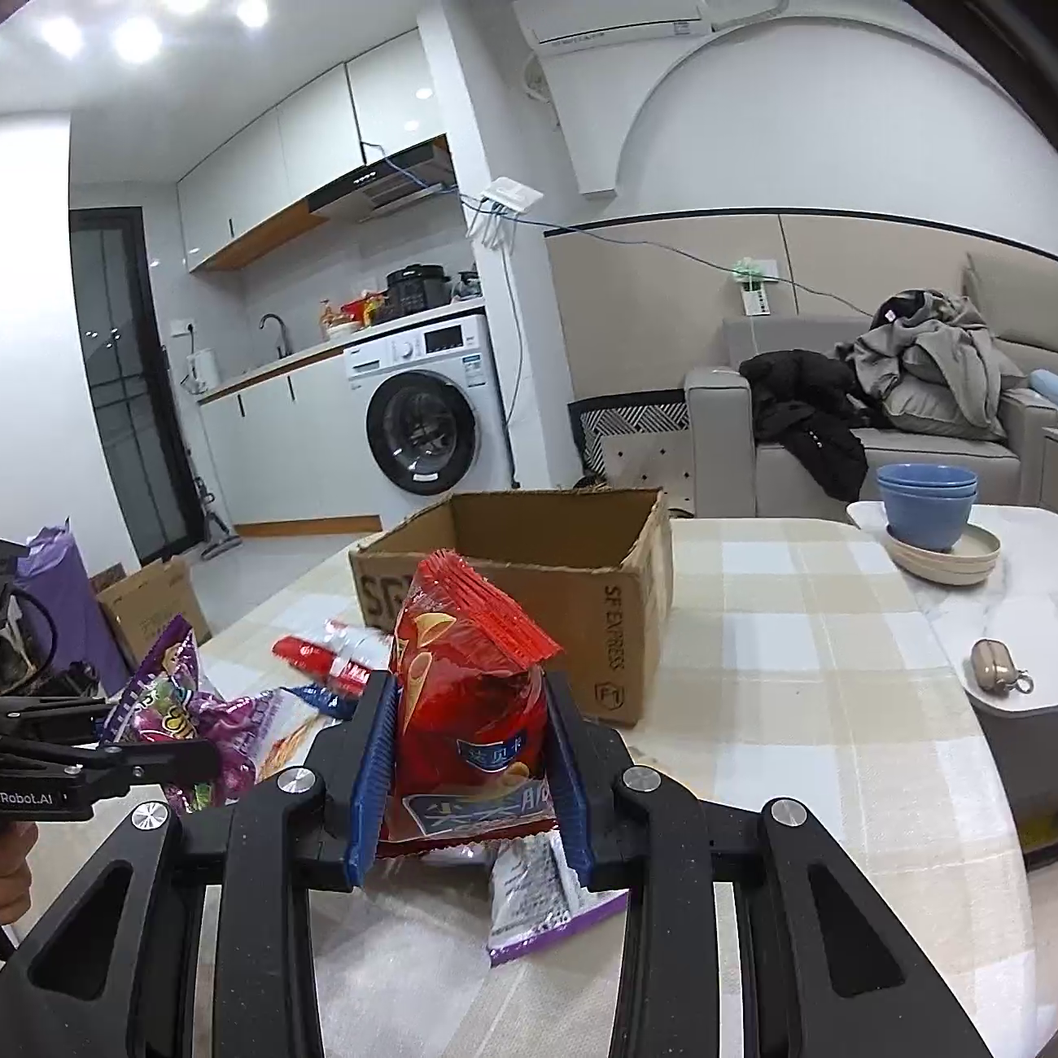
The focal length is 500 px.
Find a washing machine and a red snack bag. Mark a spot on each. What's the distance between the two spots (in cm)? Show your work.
Washing machine: at (426, 391), depth ≈ 183.7 cm
Red snack bag: at (467, 652), depth ≈ 9.9 cm
Offset in the image plane ≈ 69.0 cm
Depth offset = 183.7 - 9.9 = 173.8 cm
Straight-line distance = √(offset in the image plane² + depth offset²) = √(69.0² + 173.8²) = 187.0 cm
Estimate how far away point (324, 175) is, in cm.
182.2
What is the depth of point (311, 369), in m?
2.201
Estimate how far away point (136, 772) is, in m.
0.164
